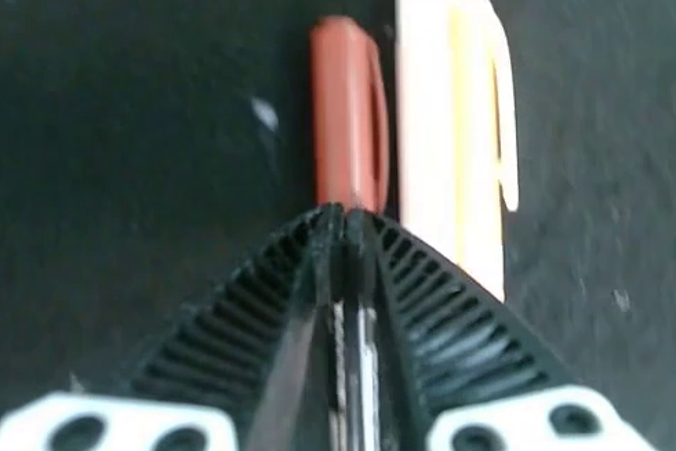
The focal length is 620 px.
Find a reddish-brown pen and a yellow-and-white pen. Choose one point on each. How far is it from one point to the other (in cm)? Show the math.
Reddish-brown pen: pixel (348, 115), depth ≈ 13.5 cm
Yellow-and-white pen: pixel (473, 151), depth ≈ 14.9 cm
Difference across the image ≈ 3.0 cm
Depth difference = 14.9 − 13.5 = 1.4 cm
Straight-line distance = √(difference across the image² + depth difference²) = √(3.0² + 1.4²) = 3.3 cm
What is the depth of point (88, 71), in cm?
12.8
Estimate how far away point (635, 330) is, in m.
0.172
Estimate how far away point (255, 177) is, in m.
0.139
